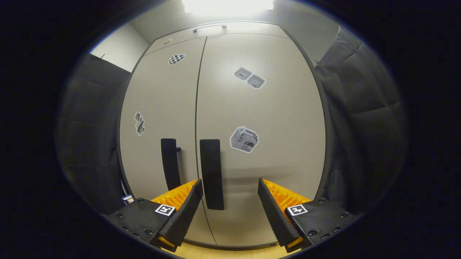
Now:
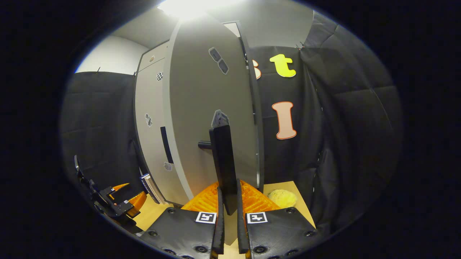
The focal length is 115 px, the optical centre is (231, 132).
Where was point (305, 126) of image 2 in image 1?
hidden
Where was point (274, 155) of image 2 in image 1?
hidden
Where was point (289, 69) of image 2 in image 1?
hidden
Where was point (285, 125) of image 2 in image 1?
hidden
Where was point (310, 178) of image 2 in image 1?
hidden
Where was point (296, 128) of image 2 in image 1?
hidden
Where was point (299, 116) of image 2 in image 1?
hidden
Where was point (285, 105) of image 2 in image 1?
hidden
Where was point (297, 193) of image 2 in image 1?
hidden
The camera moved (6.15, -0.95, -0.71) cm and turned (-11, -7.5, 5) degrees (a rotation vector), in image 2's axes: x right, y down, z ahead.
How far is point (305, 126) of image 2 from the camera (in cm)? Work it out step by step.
Same point in image 1: hidden, so can't triangulate
Depth by eye: about 76.6 cm
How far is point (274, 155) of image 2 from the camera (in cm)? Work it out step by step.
Same point in image 1: hidden, so can't triangulate
Depth by eye: about 82.5 cm
